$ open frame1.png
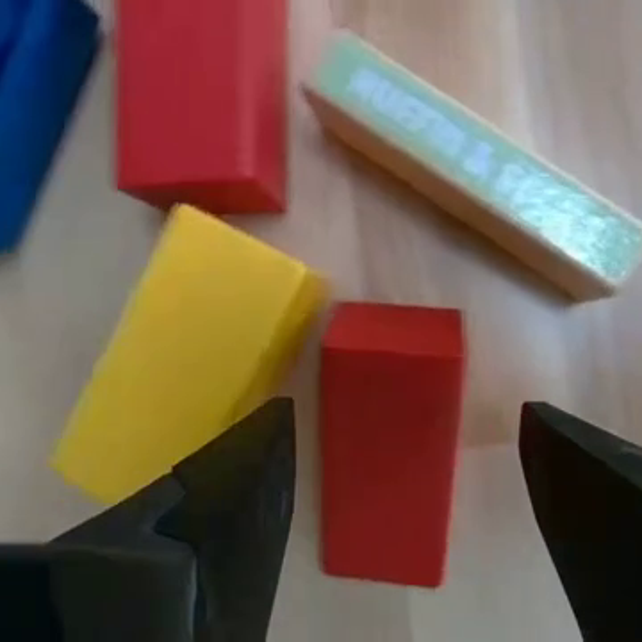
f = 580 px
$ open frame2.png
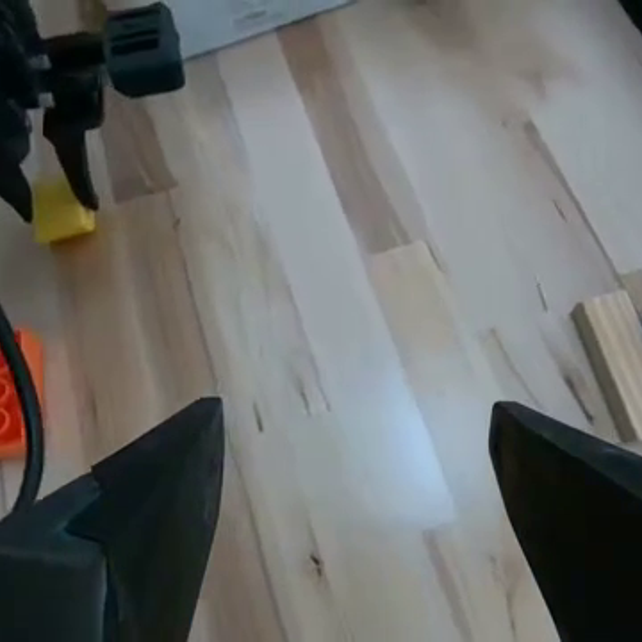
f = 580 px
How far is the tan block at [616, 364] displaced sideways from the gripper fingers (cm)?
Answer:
right 14.3 cm
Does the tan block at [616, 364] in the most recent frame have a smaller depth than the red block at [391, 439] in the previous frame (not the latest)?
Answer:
no
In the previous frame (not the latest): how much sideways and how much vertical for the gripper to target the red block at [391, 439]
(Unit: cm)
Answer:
left 0.3 cm, down 1.0 cm
